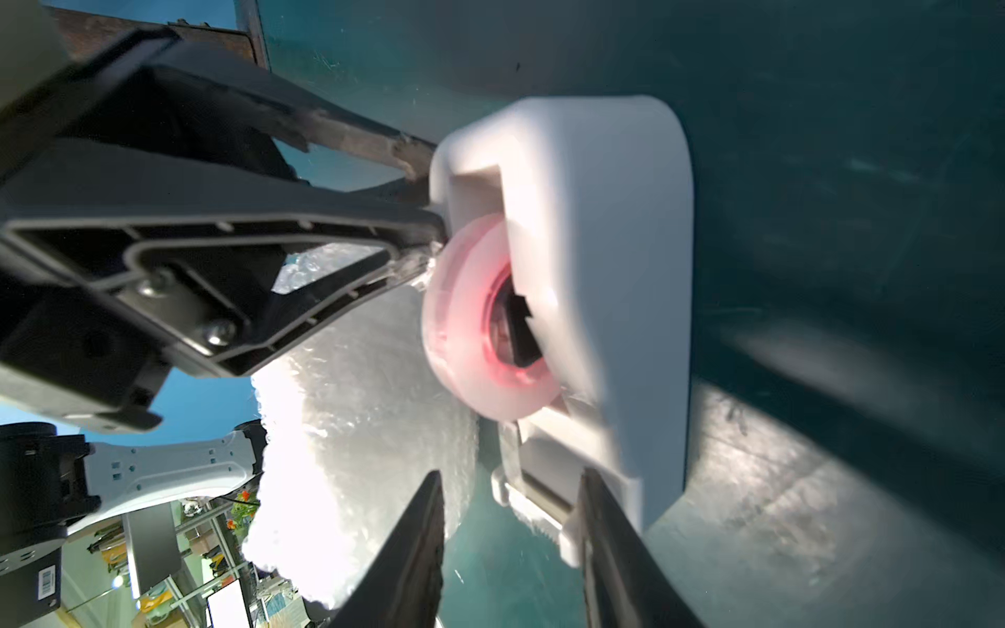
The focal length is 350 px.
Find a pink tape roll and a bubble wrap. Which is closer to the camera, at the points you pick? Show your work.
Pink tape roll: at (504, 391), depth ≈ 8.7 cm
Bubble wrap: at (364, 422), depth ≈ 14.6 cm
Compare the depths: 8.7 < 14.6
Answer: pink tape roll
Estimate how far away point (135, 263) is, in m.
0.076
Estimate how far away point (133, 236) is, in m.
0.073
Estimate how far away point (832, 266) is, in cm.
7.6
